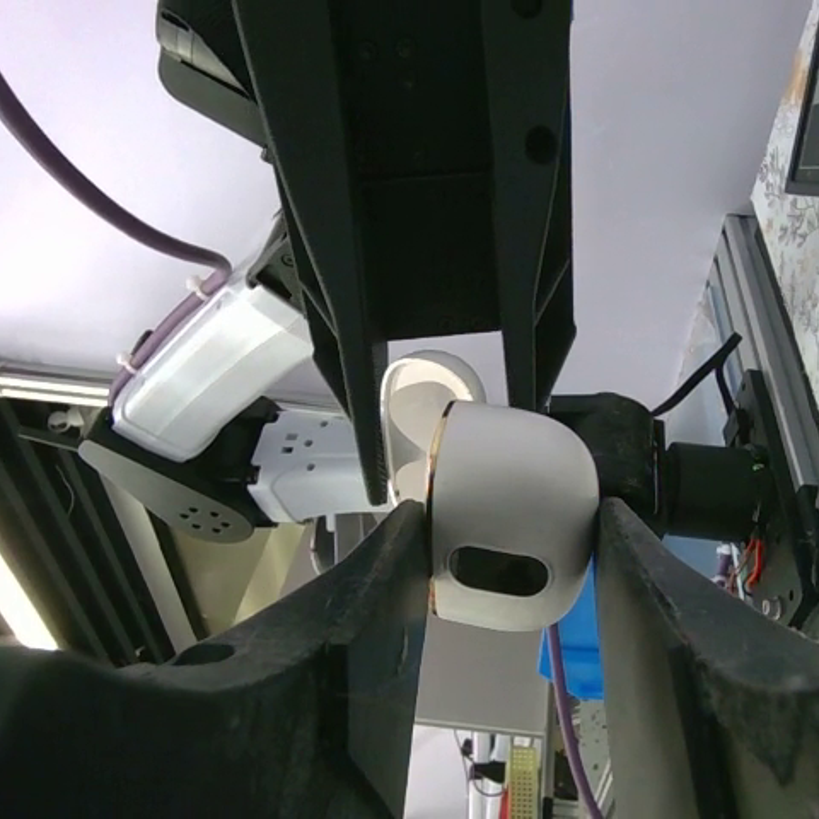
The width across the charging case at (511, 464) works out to 1.2 inches.
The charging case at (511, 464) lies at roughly 5.1 inches from the camera.
